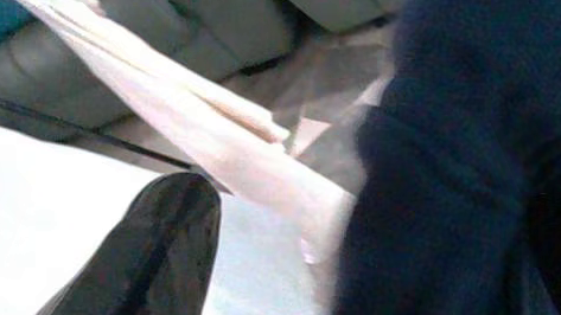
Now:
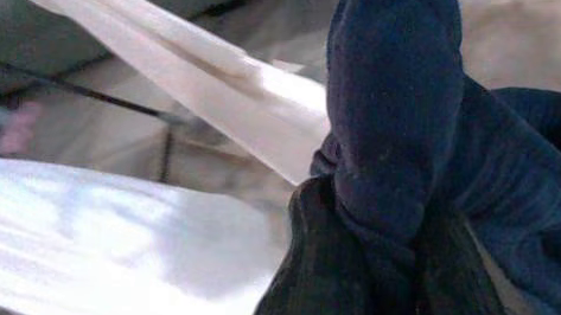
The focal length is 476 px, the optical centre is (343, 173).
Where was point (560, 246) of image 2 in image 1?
moved
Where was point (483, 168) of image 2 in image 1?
moved
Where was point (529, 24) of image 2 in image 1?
hidden
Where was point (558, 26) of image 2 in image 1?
out of view
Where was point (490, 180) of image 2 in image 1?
moved
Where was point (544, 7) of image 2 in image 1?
out of view
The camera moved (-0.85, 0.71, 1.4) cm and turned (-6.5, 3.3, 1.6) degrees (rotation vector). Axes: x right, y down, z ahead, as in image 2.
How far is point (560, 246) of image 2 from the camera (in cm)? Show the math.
Same point in image 1: it moved, so can't triangulate
Estimated depth ≈ 12.4 cm
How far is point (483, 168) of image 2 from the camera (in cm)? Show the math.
Same point in image 1: it moved, so can't triangulate
Estimated depth ≈ 9.8 cm
